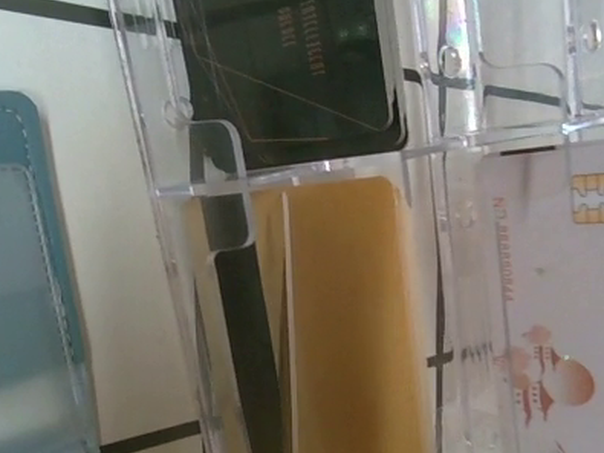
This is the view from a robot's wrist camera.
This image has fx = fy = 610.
- What depth does the camera see the point at (6,320) at? Give it in cm. Answer in a sentence.
- The camera sees the point at (6,320) at a depth of 11.5 centimetres.
- How far does the camera sit from the tan card at (355,317)? Give it in cm. Answer in a sentence.
- Relative to the camera, the tan card at (355,317) sits at a depth of 12.4 centimetres.
- Distance of the point at (90,166) from the lens? Give it in cm. Answer in a sentence.
- The point at (90,166) appears at a camera distance of 13.5 centimetres.
- please estimate depth for the point at (86,123)
Give it in cm. Answer in a sentence.
- The point at (86,123) has a depth from the camera of 13.5 centimetres.
- Guess how far the point at (106,167) is from the lens. Give it in cm. Answer in a sentence.
- In this image, the depth of the point at (106,167) is roughly 13.8 centimetres.
- What's the depth of the point at (532,54) in this frame? Give it in cm. Answer in a sentence.
- The distance between the camera and the point at (532,54) comes out to 25.9 centimetres.
- quick q: the point at (357,346) under 28 centimetres from the cam? Write 1 for yes and 0 for no.
- 1
- Camera distance of the point at (135,312)? Give it in cm. Answer in a sentence.
- The distance between the camera and the point at (135,312) comes out to 14.2 centimetres.
